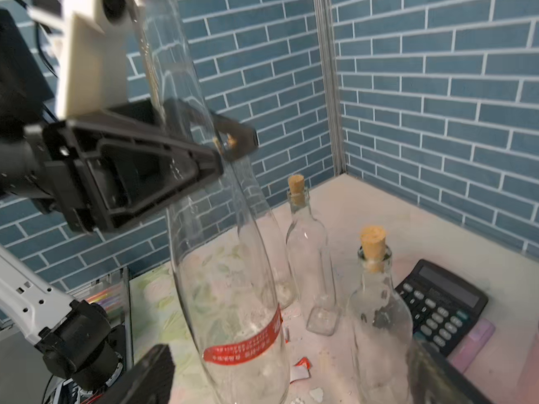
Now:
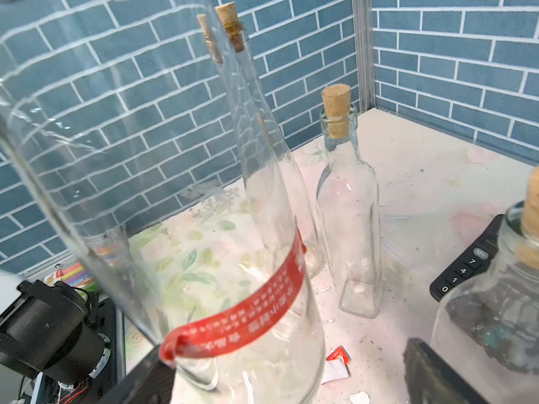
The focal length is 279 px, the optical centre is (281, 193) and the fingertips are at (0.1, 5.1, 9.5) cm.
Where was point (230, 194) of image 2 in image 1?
[224, 240]
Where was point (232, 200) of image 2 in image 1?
[226, 245]
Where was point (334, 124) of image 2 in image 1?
[294, 198]
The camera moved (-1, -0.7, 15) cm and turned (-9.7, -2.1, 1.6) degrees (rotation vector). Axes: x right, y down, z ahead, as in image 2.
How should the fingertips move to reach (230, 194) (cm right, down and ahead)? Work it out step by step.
Match in image 1: (224, 240)
Lens distortion: small, but non-square pixels can throw off triangulation
Depth by eye ≈ 9.0 cm
Right of the camera = (x − centre x) × depth / focal length = (230 − 281) × 9.0 / 279 = -1.6 cm
Down from the camera = (y − centre y) × depth / focal length = (194 − 193) × 9.0 / 279 = 0.0 cm
Offset = (right, down, depth) − fingertips = (-1.6, 0.0, 9.0) − (0.1, 5.1, 9.5) = (-1.7, -5.1, -0.5) cm
Between the fingers? no
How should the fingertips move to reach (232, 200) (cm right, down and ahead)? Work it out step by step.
Match in image 1: (226, 245)
Lens distortion: small, but non-square pixels can throw off triangulation
Depth by eye ≈ 9.1 cm
Right of the camera = (x − centre x) × depth / focal length = (232 − 281) × 9.1 / 279 = -1.6 cm
Down from the camera = (y − centre y) × depth / focal length = (200 − 193) × 9.1 / 279 = 0.2 cm
Offset = (right, down, depth) − fingertips = (-1.6, 0.2, 9.1) − (0.1, 5.1, 9.5) = (-1.7, -4.9, -0.4) cm
Between the fingers? no
